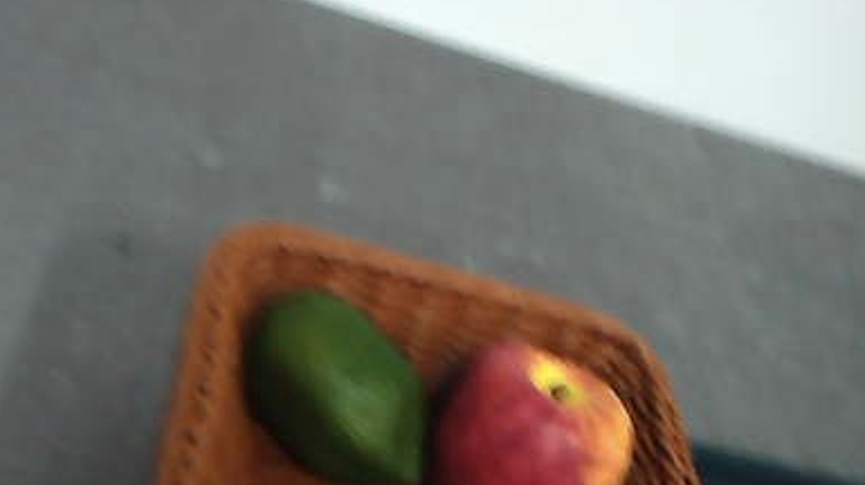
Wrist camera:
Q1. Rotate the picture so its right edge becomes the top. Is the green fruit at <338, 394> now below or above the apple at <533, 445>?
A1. Below

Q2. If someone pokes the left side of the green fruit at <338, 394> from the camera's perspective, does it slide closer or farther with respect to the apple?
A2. Closer

